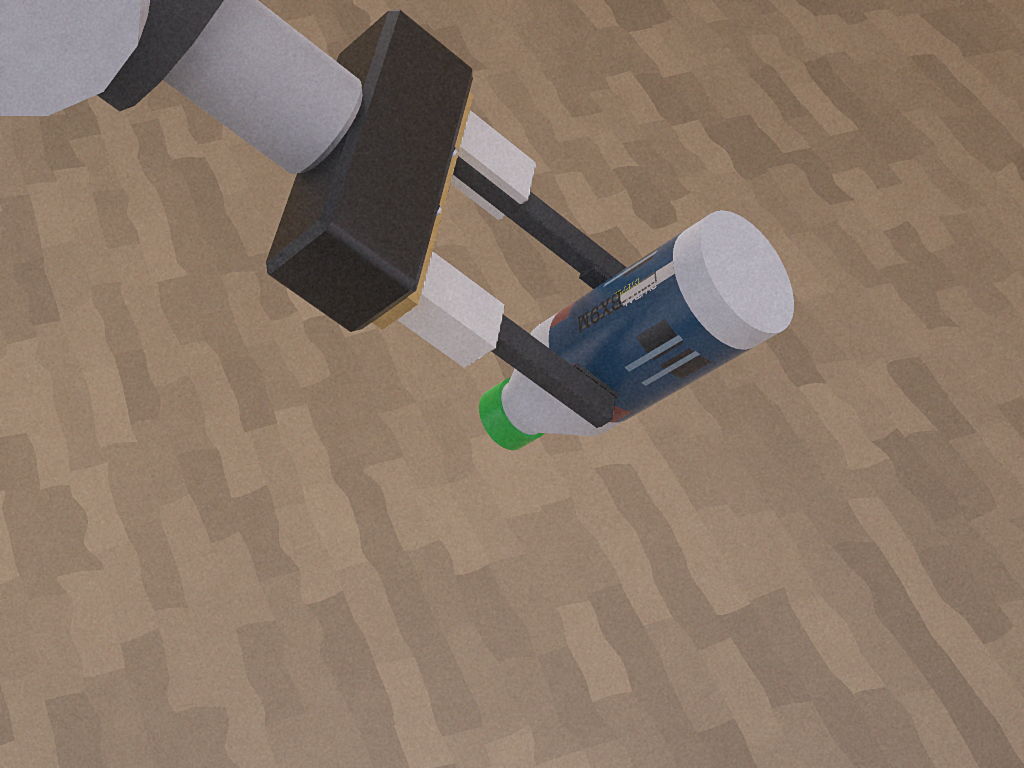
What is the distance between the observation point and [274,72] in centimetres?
63.8

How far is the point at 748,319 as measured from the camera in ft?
2.229

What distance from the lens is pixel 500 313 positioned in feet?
2.236

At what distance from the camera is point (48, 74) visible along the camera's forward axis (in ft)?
1.955

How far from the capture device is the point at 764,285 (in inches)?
27.49

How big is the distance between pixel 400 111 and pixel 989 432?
1.796 m

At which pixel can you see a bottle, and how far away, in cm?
[653,328], 69.5 cm

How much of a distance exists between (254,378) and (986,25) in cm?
147.4

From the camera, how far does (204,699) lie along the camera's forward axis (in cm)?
202.3

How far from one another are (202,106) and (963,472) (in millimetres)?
1786

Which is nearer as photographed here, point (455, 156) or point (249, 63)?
point (249, 63)

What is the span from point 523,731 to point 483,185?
1353mm

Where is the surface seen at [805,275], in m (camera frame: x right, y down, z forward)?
(0.429, -0.159, 2.564)

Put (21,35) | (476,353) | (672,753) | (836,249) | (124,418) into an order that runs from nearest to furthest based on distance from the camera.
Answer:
(21,35)
(476,353)
(672,753)
(124,418)
(836,249)

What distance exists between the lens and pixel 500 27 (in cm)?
304.9

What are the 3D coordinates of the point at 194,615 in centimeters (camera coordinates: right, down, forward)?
(-38.3, 27.9, 211.2)

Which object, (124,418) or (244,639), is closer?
(244,639)

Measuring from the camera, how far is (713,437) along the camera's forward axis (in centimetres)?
232.5
